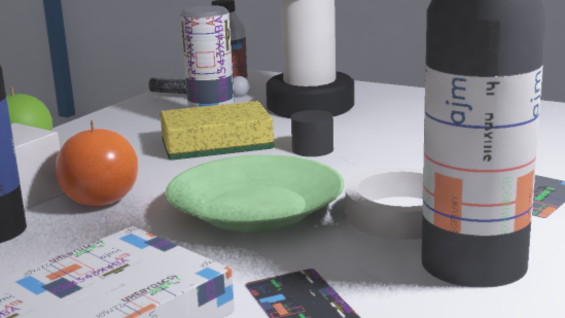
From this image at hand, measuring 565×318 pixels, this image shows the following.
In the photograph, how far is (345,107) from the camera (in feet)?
3.156

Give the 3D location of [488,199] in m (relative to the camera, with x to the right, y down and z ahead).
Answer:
(0.137, 0.027, 0.549)

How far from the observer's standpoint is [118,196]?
718 millimetres

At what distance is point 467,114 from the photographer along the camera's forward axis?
20.97 inches

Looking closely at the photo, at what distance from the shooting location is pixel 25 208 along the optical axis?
72.9 cm

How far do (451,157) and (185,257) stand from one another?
0.191 metres

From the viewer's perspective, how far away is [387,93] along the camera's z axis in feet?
3.429

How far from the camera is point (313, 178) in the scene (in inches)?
29.08

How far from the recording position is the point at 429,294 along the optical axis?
22.26 inches

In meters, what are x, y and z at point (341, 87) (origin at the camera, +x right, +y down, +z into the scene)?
(0.068, -0.082, 0.952)

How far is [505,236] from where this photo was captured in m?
0.560

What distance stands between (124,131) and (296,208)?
0.314m

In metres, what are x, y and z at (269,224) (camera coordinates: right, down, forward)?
(-0.011, 0.052, 0.653)

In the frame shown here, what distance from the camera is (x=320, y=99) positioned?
0.941 meters
